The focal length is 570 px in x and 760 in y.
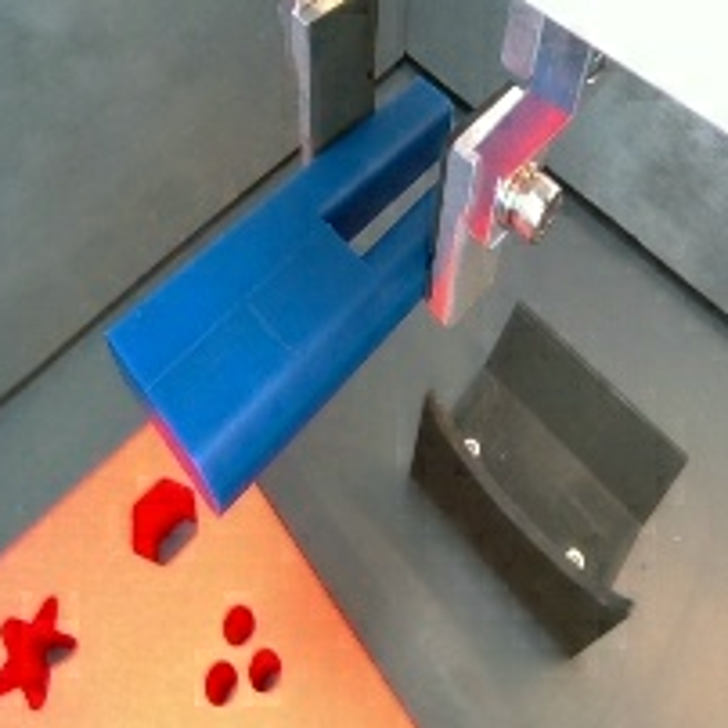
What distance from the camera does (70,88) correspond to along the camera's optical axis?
35.9 cm

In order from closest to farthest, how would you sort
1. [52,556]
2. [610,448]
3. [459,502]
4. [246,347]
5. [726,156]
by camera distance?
[246,347], [52,556], [459,502], [610,448], [726,156]

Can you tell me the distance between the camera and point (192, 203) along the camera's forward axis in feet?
1.352

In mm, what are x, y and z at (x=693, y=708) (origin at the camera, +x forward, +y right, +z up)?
(308, 177, -139)

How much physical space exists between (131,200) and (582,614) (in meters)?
0.341

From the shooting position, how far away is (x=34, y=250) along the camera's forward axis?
359mm

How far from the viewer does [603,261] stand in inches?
16.88

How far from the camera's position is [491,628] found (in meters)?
0.321

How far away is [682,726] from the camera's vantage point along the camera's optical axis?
0.305 meters

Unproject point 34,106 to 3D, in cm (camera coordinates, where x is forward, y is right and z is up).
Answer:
(35.0, -21.0, 12.3)

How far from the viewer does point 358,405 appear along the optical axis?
0.373m

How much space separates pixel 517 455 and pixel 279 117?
26.5 centimetres

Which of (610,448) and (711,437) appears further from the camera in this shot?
(711,437)

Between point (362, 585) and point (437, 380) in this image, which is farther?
point (437, 380)

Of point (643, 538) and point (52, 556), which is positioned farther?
point (643, 538)

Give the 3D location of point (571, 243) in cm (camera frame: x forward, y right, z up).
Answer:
(43.5, 16.0, 7.0)

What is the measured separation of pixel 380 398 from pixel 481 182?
27.0 centimetres

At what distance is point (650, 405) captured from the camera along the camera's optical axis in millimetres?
381

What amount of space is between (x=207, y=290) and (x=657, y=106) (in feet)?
1.333

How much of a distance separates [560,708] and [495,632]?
43 millimetres

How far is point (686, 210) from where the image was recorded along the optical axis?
0.409 metres

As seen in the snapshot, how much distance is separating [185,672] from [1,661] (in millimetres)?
85

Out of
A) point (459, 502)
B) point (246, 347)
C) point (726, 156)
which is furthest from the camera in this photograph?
point (726, 156)
